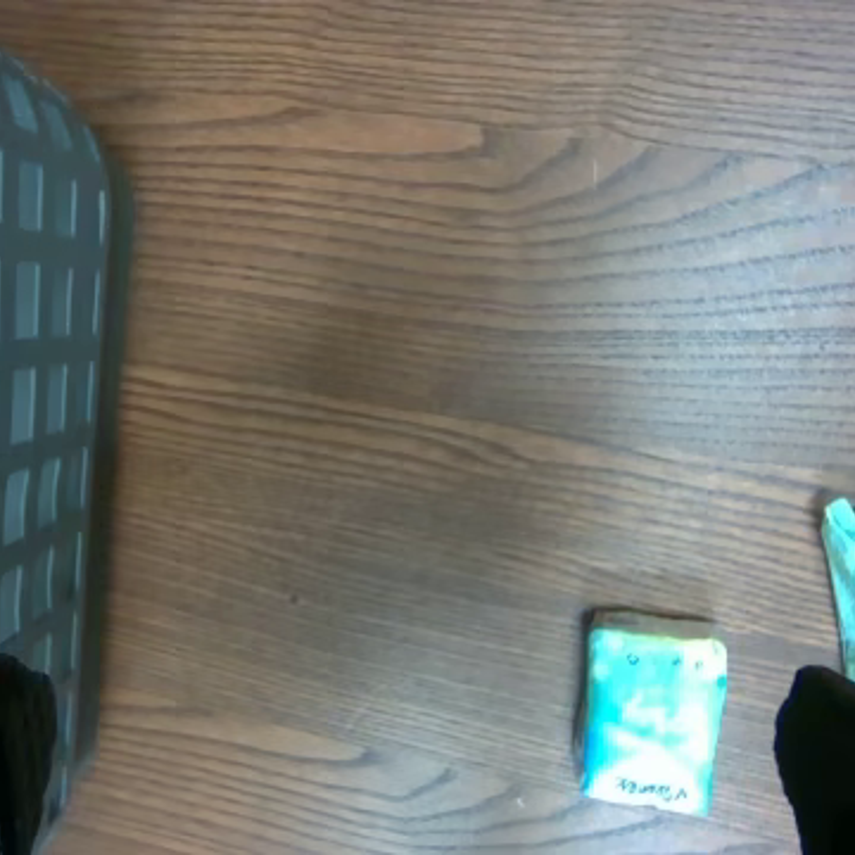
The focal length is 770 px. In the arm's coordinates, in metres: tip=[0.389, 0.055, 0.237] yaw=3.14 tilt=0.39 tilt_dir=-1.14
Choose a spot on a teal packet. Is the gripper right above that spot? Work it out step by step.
Teal packet: at (654, 689)
Spot straight below the gripper: (500, 454)
Gap right in the image: about 0.064 m
Gap up in the image: about -0.089 m
Image right, in the arm's axes = (cos(yaw), sin(yaw)) = (cos(3.14), sin(3.14)) = (-1.000, 0.002)
Image up, in the arm's axes = (-sin(yaw), cos(yaw)) = (-0.002, -1.000)
Move = gap right * image right + gap up * image up = 0.064 * (-1.000, 0.002) + (-0.089) * (-0.002, -1.000) = (-0.064, 0.089) m
Goal = tip + move = (0.389, 0.055) + (-0.064, 0.089) = (0.325, 0.144) m
Distance to move = sqrt((-0.064)^2 + 0.089^2) = 0.110 m
Lined up (within 0.02 m)? 0.110 >= 0.02, so no
